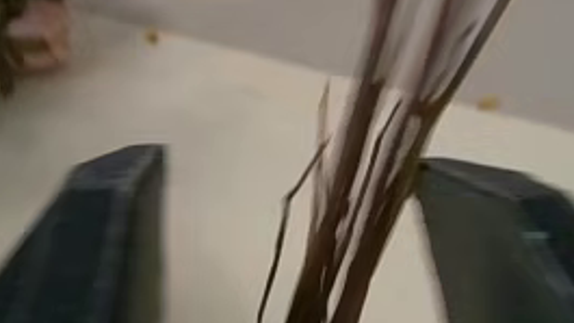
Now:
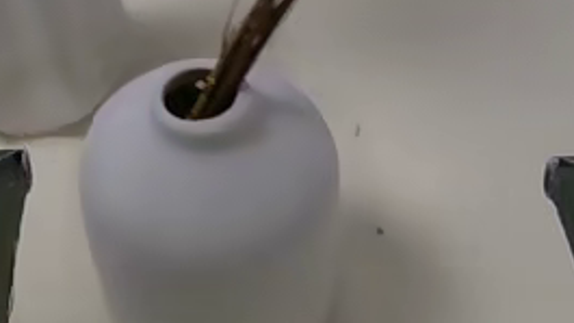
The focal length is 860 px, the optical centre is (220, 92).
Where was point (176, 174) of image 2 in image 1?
out of view
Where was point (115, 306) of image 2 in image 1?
out of view
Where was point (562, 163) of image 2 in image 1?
on the gripper
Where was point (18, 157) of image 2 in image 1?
on the gripper
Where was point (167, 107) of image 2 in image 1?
out of view
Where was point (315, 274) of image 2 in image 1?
out of view
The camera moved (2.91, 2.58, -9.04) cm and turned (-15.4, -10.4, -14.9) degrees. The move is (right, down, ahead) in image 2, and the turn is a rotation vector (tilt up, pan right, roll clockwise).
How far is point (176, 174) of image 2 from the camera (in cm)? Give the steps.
Same point in image 1: out of view, so can't triangulate
Estimated depth ≈ 21.4 cm
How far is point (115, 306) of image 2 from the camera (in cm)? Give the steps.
Same point in image 1: out of view, so can't triangulate
Estimated depth ≈ 25.3 cm
